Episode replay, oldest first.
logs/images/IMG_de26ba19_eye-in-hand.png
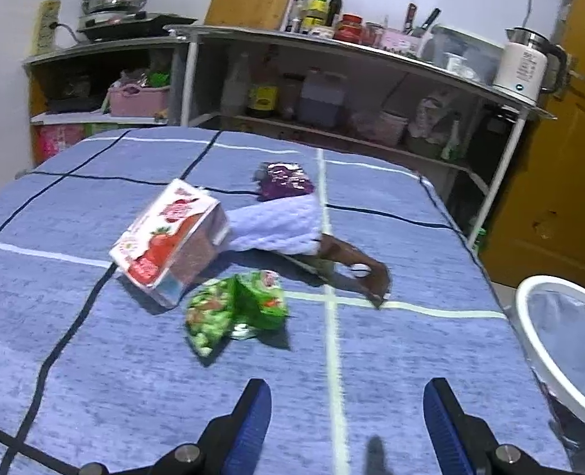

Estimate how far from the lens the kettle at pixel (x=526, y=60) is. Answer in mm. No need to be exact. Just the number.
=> 738
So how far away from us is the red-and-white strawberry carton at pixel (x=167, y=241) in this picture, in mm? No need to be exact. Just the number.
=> 207
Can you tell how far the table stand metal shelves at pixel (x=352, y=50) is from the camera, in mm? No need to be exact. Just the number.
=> 885
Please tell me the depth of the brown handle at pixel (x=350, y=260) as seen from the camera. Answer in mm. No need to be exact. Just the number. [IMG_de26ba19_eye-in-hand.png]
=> 240
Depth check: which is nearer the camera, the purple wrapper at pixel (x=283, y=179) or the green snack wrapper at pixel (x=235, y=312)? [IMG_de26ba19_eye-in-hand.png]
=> green snack wrapper
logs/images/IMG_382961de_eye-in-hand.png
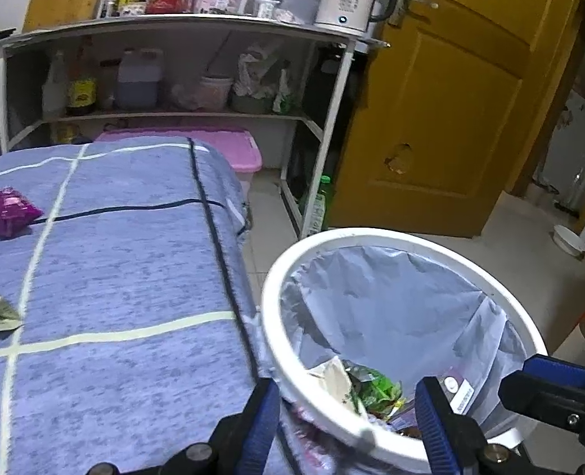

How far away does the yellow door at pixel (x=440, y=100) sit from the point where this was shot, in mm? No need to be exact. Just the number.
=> 1114
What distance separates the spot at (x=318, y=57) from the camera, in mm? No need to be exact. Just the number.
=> 1202
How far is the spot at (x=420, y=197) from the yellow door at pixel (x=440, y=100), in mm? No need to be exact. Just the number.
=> 412
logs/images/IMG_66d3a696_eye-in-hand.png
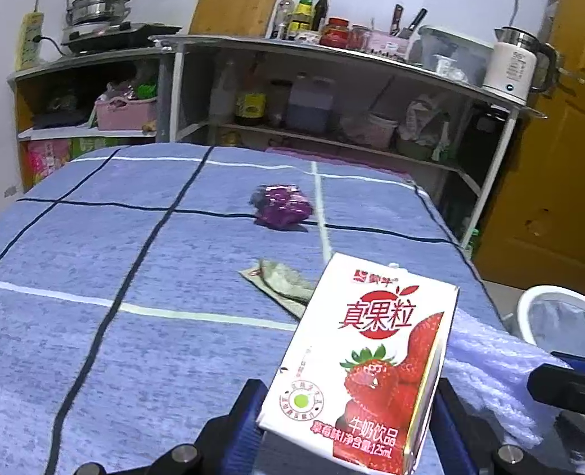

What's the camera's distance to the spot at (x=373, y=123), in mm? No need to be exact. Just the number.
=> 1194
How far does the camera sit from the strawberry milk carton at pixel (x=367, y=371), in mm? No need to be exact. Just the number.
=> 102
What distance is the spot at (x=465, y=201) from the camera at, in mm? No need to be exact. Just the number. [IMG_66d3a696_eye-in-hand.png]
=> 1168
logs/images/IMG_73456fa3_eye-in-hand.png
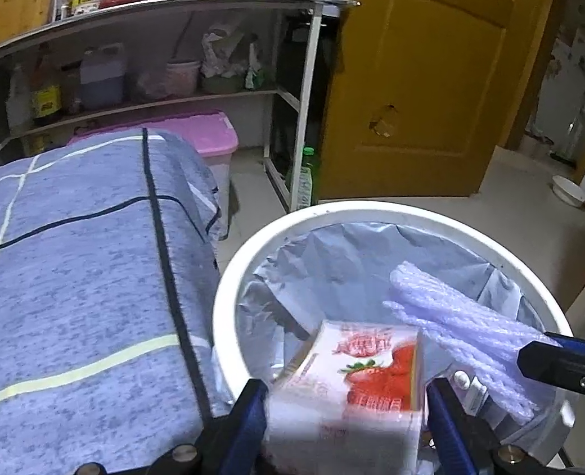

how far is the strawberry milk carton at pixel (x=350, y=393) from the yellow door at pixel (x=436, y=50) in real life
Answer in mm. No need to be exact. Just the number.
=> 1246
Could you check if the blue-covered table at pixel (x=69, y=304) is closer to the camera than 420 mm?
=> Yep.
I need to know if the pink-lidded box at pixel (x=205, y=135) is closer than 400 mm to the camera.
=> Nope.
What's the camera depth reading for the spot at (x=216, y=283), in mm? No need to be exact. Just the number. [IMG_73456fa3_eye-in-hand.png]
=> 277
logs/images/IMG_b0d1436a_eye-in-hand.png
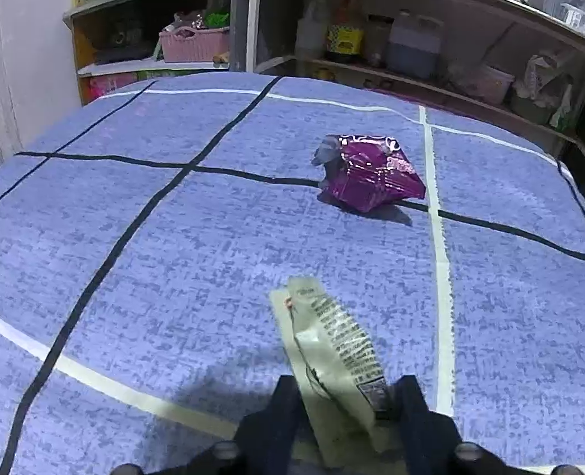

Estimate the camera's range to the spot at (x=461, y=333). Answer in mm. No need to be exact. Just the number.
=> 135
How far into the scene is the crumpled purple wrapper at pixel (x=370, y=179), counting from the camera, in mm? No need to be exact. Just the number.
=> 176
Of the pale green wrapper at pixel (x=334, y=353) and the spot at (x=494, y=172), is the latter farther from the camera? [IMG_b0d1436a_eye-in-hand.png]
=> Yep.
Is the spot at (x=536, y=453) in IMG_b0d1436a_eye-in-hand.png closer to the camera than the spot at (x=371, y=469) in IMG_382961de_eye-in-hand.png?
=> Yep.
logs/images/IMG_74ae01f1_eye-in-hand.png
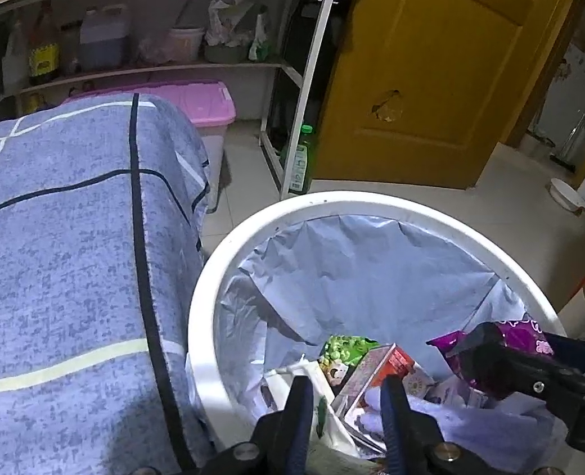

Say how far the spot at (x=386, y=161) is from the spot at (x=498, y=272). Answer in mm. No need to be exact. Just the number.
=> 1087
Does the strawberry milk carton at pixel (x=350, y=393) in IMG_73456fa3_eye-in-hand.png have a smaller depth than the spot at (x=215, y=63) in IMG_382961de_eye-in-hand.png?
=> Yep.
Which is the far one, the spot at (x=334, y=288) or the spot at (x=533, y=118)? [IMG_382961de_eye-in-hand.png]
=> spot at (x=533, y=118)
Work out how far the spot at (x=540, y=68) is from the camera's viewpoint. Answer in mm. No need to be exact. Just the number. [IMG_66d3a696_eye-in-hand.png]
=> 770
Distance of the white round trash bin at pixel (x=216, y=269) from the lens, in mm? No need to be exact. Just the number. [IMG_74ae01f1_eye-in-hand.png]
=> 183
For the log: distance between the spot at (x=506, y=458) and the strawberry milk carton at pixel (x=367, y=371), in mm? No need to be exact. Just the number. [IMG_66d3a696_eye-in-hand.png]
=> 52
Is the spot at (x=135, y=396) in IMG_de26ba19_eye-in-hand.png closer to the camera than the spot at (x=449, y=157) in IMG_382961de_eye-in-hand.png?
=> Yep.
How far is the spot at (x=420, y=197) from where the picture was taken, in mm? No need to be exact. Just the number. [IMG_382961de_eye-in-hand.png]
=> 1336
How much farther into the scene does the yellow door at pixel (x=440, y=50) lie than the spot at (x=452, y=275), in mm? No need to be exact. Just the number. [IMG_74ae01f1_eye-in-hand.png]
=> 723
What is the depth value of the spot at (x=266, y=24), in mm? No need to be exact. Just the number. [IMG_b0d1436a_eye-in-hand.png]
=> 853
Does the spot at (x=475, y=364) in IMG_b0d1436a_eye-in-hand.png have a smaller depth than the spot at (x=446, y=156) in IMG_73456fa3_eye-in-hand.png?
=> Yep.
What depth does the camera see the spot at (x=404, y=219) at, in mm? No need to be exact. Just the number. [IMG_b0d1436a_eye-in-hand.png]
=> 195
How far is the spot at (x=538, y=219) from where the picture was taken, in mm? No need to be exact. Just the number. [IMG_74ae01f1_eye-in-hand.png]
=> 1465
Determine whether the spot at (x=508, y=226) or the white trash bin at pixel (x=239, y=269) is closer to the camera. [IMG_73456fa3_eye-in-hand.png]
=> white trash bin at pixel (x=239, y=269)
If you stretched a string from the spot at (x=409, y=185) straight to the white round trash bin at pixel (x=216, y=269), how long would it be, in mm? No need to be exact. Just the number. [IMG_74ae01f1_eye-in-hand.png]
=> 1315
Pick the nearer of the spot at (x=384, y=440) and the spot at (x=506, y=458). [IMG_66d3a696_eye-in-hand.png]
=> spot at (x=506, y=458)
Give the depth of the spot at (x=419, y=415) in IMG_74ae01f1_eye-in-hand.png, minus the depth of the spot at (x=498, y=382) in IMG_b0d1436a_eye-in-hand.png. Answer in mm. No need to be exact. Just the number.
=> -31
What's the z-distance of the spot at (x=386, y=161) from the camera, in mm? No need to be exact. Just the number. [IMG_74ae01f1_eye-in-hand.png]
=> 1258
